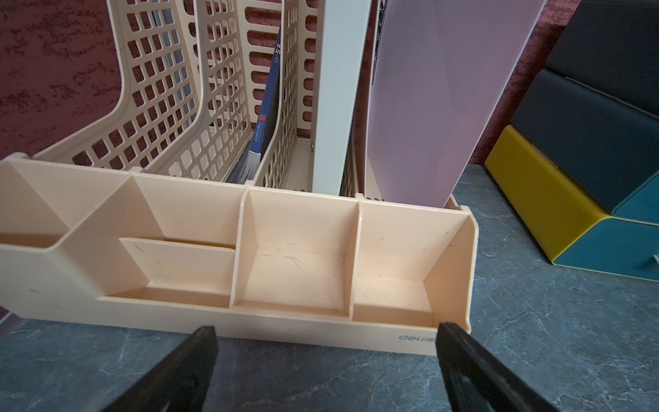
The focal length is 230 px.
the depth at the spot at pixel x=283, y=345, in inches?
7.1 in
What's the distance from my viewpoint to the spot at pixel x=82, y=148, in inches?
7.9 in
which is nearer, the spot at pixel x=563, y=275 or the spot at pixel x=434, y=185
The spot at pixel x=434, y=185
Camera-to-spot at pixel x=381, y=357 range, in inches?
7.2 in
